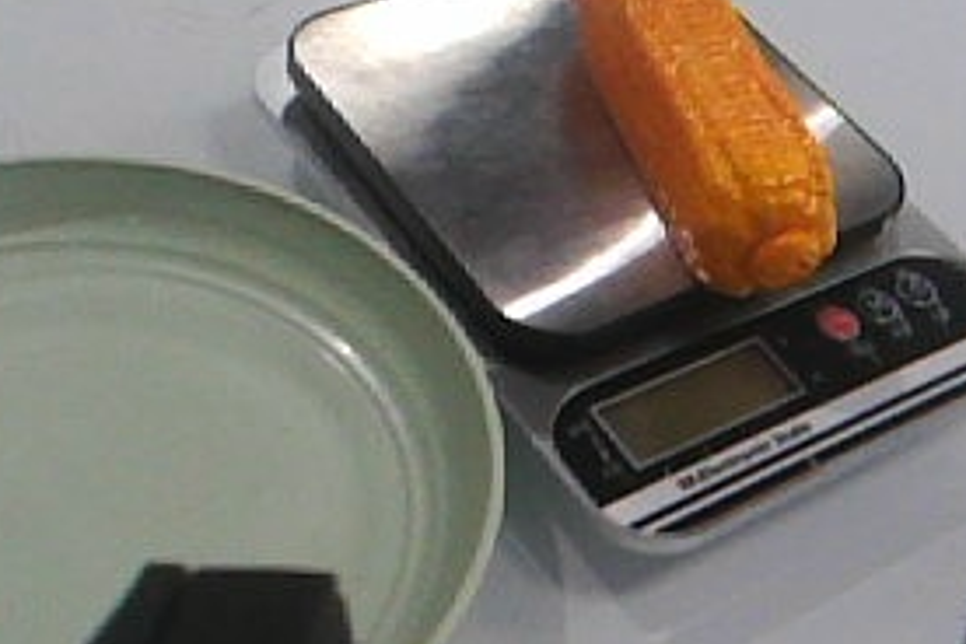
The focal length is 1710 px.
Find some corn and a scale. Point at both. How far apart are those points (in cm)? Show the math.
Corn: at (726, 152), depth ≈ 42.0 cm
Scale: at (680, 404), depth ≈ 43.1 cm
Gap across the image ≈ 6.4 cm
Depth gap = 43.1 - 42.0 = 1.1 cm
Total distance = √(gap across the image² + depth gap²) = √(6.4² + 1.1²) = 6.5 cm
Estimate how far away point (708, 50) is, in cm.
44.9
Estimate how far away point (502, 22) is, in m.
0.506
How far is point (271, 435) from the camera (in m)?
0.424
